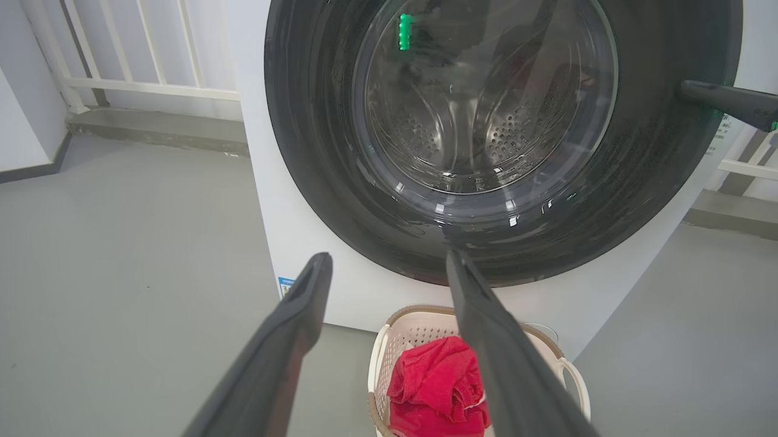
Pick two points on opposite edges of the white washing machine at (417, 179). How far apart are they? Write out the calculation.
Real size ~ 58.7 cm
Endpoints: (255, 179), (707, 179)
Size in pixels = 707 - 255 = 452 px
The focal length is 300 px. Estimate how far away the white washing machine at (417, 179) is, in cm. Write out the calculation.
Depth = focal length * real size / size in pixels = 300 * 58.7 / 452 = 39.0 cm
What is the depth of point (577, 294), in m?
0.458
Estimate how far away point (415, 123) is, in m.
0.400
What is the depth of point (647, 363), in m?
0.651
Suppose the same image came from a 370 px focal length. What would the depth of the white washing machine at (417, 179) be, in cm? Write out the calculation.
Depth = focal length * real size / size in pixels = 370 * 58.7 / 452 = 48.1 cm
